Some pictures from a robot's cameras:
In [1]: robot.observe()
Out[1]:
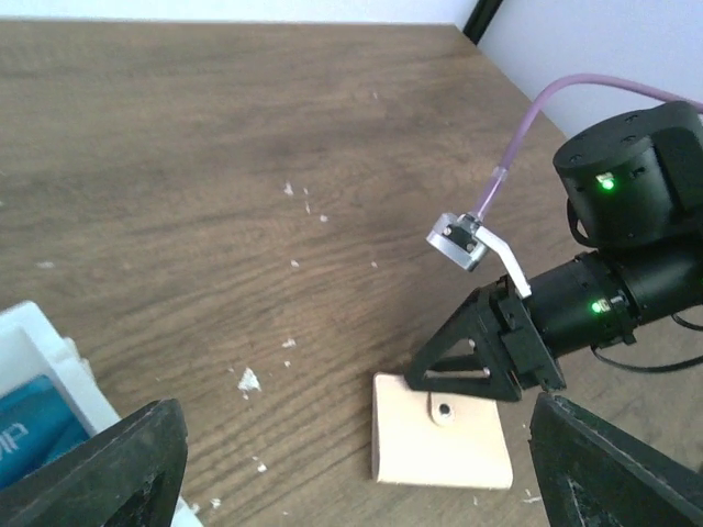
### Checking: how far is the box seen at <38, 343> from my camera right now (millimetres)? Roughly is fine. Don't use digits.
two hundred four millimetres

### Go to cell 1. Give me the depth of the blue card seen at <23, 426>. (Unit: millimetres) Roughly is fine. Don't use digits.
two hundred twenty-seven millimetres

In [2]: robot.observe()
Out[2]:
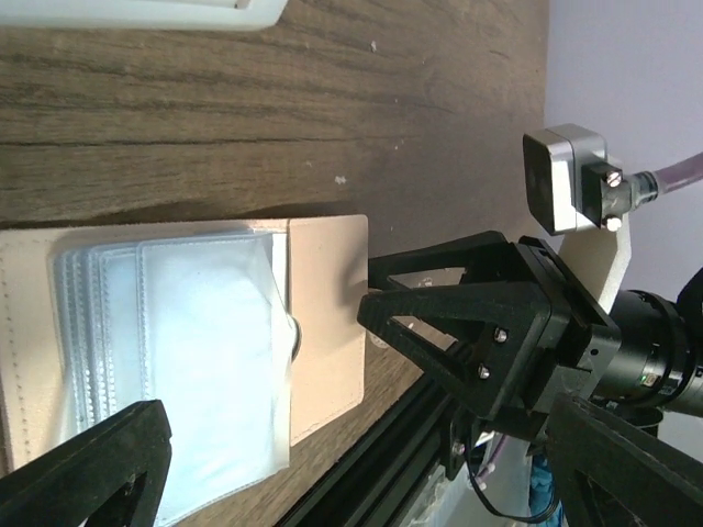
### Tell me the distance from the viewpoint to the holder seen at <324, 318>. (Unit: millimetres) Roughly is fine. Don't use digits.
two hundred four millimetres

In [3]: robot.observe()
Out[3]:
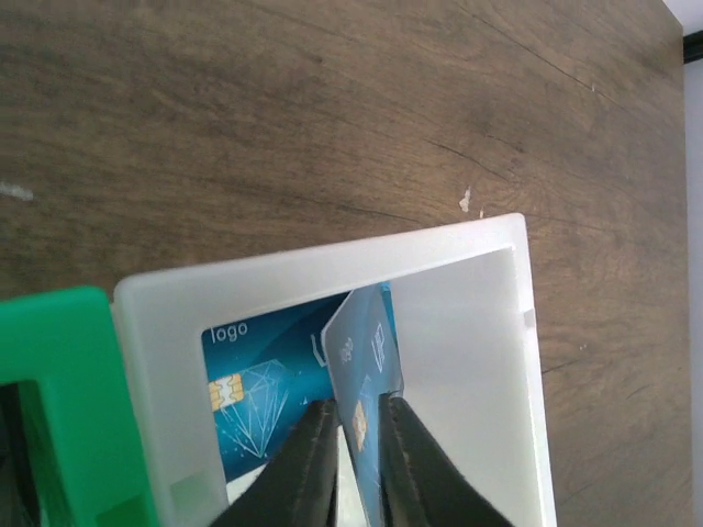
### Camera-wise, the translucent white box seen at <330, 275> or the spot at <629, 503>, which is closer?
the translucent white box seen at <330, 275>

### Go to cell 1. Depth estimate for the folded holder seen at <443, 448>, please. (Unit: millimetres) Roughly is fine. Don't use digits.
three hundred five millimetres

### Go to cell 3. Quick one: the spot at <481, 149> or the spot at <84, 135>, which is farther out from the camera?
the spot at <481, 149>

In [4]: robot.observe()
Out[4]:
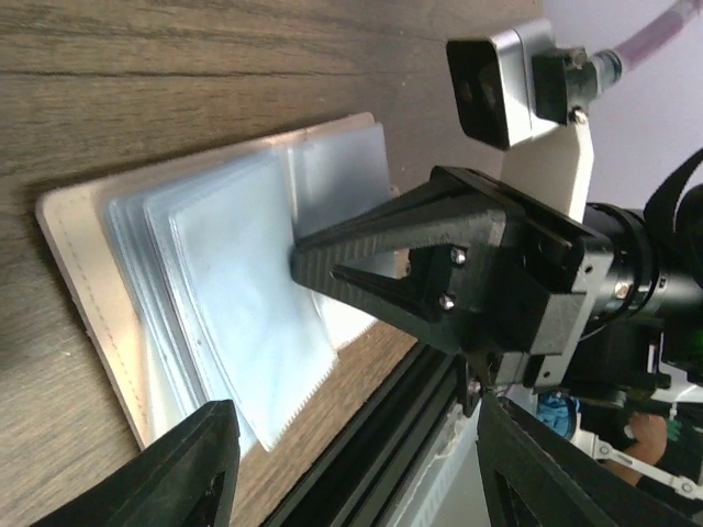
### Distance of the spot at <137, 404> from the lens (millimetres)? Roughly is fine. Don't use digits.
one hundred twenty-five millimetres

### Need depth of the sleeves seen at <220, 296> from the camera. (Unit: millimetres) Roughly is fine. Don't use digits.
one hundred forty millimetres

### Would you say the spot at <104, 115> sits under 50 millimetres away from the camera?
no

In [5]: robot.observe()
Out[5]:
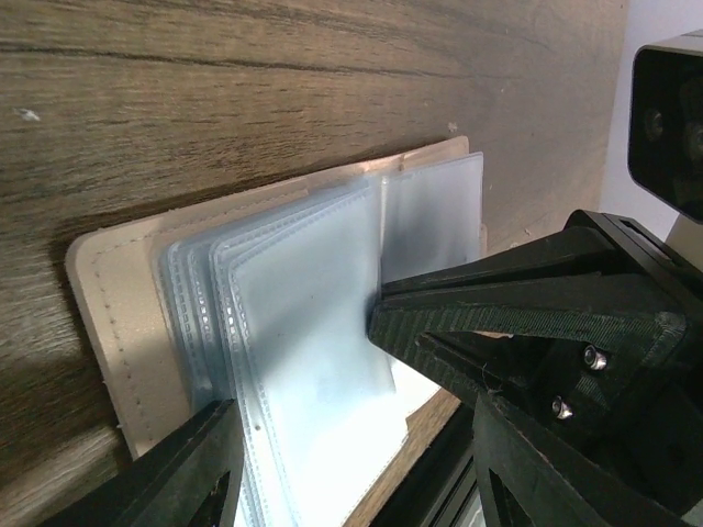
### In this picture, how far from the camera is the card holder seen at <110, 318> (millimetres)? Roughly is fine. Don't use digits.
seventy-eight millimetres

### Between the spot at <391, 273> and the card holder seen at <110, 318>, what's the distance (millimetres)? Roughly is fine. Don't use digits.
eighty-eight millimetres

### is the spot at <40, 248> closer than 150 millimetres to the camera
yes

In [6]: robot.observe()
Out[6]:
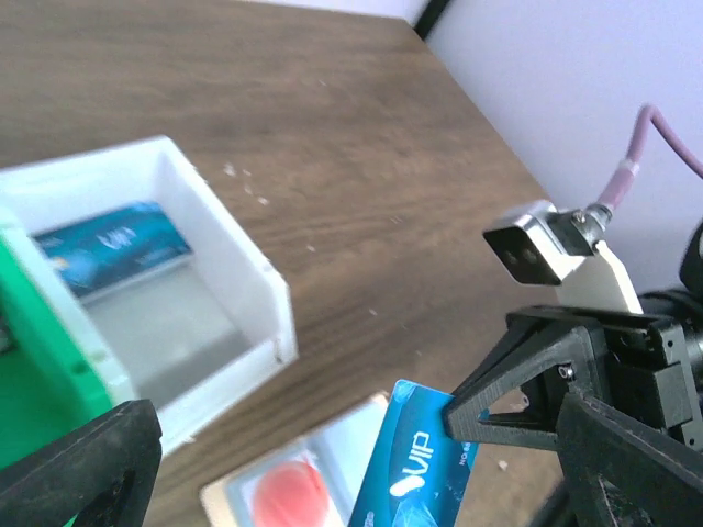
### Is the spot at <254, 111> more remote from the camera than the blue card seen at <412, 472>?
yes

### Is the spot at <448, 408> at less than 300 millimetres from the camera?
yes

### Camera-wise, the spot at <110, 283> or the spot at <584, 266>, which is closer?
the spot at <584, 266>

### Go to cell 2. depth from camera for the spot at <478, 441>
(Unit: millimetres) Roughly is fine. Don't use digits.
four hundred forty-eight millimetres

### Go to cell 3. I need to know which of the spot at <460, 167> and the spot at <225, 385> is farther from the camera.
the spot at <460, 167>

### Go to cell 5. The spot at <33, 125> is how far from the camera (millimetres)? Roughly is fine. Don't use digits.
sixty-five millimetres

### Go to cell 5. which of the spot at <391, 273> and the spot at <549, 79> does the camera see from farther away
the spot at <549, 79>

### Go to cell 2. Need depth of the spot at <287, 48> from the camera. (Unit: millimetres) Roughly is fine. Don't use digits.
one hundred eighty millimetres

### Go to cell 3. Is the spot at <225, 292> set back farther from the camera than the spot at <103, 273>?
no

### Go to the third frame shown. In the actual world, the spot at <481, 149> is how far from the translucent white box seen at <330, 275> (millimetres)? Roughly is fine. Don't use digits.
two hundred eight millimetres

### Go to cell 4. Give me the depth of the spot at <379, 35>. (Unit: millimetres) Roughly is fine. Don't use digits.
two hundred twenty-seven millimetres

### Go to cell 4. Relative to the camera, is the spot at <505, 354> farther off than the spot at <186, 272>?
yes

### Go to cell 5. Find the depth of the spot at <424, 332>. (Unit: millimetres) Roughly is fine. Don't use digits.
one hundred twenty-seven millimetres

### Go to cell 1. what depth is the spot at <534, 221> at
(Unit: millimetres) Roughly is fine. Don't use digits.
five hundred twenty-four millimetres

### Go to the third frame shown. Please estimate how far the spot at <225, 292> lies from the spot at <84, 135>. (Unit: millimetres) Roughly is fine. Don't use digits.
ninety-three millimetres

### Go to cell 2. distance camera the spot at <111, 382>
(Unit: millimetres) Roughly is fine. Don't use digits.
one hundred twenty-four millimetres

